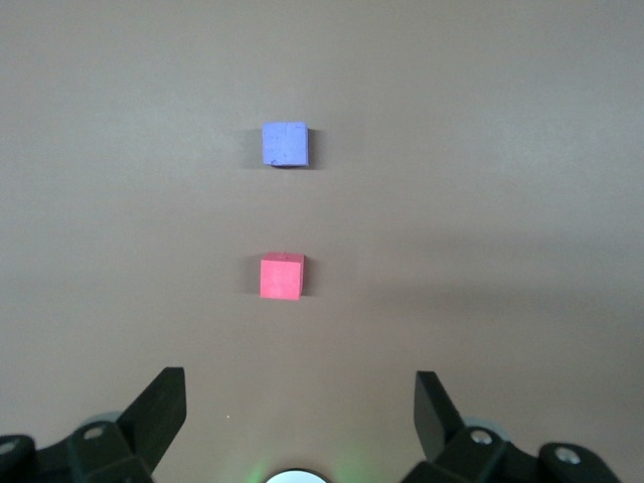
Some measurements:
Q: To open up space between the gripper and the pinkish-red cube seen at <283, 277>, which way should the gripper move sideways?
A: right
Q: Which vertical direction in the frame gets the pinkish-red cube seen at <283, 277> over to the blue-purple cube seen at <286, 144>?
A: up
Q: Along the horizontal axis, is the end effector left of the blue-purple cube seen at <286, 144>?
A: no
